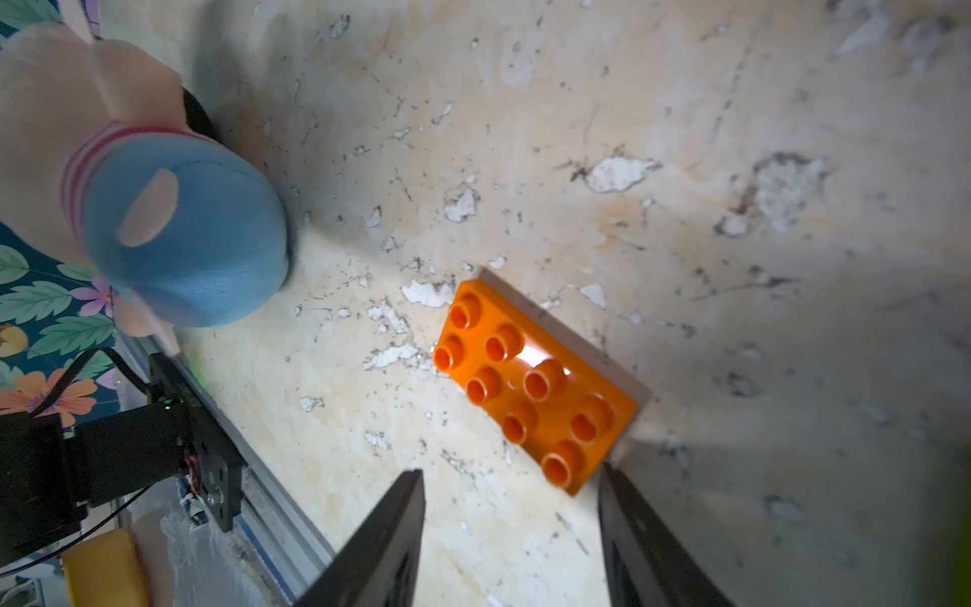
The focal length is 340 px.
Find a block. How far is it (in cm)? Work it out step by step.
Position in the image: (561, 412)
Edge pixels: (445, 324), (607, 453)
Size in pixels = √((607 - 445)² + (453 - 324)²) = 207 px
Actual size ≈ 6.1 cm
Depth = focal length · actual size / size in pixels = 340 · 6.1 / 207 = 10.0 cm
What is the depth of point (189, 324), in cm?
16.3
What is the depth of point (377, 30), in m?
0.132
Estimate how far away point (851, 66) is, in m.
0.065
